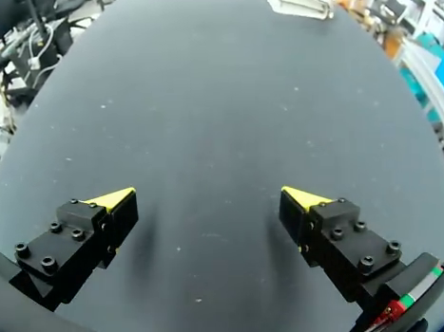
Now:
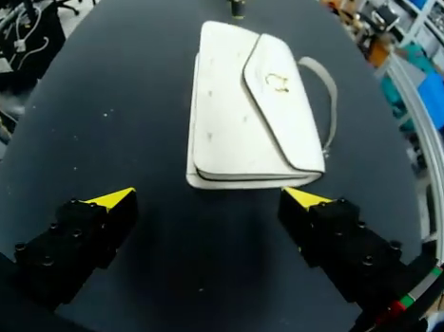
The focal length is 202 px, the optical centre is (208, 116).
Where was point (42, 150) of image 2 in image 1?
[39, 149]
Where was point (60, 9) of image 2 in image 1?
[73, 30]
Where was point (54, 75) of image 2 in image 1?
[57, 80]
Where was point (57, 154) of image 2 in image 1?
[52, 152]
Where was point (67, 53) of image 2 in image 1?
[70, 60]
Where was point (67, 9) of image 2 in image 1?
[80, 29]
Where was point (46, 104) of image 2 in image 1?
[47, 107]
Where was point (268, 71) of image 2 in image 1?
moved
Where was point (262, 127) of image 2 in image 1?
moved
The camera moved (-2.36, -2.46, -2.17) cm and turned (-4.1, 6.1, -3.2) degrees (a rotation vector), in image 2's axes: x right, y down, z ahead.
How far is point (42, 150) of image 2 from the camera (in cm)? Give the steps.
In image 1: (39, 149)
Lens distortion: too large to triangulate
Depth by eye ≈ 17.8 cm
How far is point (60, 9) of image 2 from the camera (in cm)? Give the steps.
In image 1: (73, 30)
Lens distortion: too large to triangulate
Depth by eye ≈ 171.9 cm
